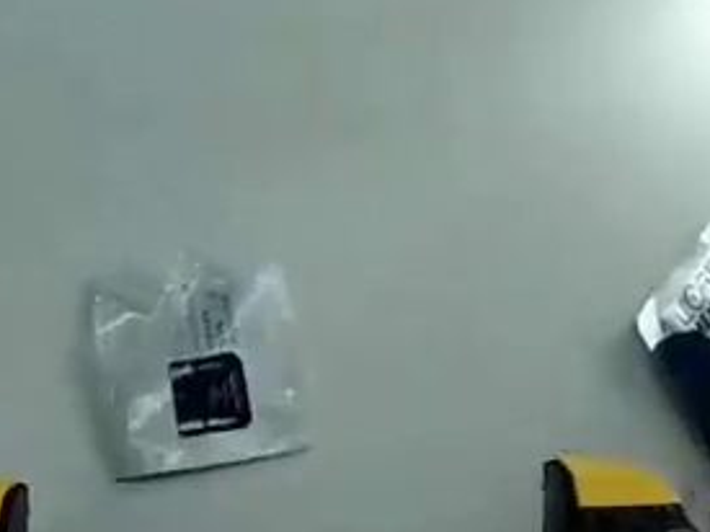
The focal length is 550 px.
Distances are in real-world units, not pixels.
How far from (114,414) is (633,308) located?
0.620ft

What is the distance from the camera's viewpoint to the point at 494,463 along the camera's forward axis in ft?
0.536

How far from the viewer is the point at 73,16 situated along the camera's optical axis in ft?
0.671

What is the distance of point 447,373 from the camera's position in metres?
0.172

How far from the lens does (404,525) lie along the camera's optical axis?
15.1 cm

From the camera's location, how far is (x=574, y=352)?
18.4cm

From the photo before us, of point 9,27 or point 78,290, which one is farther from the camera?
point 9,27

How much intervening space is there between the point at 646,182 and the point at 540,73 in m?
0.072

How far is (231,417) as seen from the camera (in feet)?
0.504

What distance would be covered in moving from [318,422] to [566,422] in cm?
8.5

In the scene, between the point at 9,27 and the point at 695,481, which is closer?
the point at 695,481

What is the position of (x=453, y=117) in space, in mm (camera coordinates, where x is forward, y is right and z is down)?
(217, 41, -60)

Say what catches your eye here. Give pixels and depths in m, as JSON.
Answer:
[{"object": "silver sachet", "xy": [192, 373], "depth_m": 0.156}]

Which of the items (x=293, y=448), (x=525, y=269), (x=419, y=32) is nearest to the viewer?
(x=293, y=448)

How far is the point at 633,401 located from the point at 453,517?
0.268 feet

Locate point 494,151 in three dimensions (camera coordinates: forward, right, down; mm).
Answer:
(214, 57, -45)

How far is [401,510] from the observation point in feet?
0.501

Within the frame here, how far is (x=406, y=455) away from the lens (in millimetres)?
159
